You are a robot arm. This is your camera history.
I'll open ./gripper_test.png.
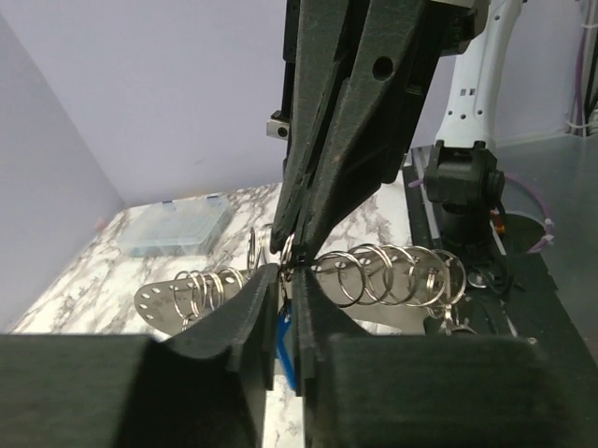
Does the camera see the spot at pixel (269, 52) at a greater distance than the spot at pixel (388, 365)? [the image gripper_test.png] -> yes
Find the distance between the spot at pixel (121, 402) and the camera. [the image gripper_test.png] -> Looks like 30 mm.
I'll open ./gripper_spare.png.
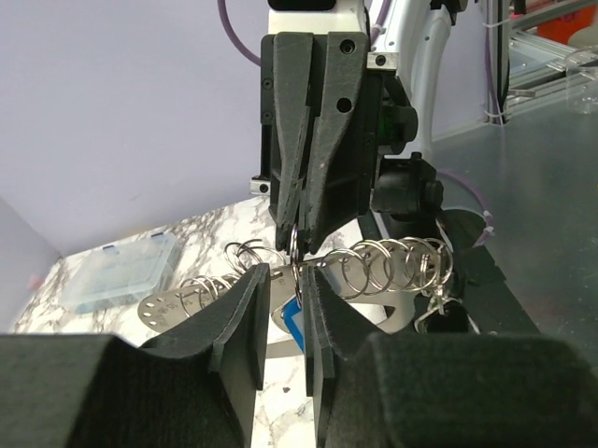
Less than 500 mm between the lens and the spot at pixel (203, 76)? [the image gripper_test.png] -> no
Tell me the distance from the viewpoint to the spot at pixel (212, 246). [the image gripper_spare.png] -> It's 710 mm away.
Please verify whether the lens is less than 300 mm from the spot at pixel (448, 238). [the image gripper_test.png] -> no
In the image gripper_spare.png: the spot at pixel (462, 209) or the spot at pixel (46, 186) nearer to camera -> The closer one is the spot at pixel (462, 209).
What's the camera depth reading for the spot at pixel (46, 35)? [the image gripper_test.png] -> Roughly 732 mm from the viewpoint.
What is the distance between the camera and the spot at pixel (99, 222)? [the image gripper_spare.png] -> About 848 mm.
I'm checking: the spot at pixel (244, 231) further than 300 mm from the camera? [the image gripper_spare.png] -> yes
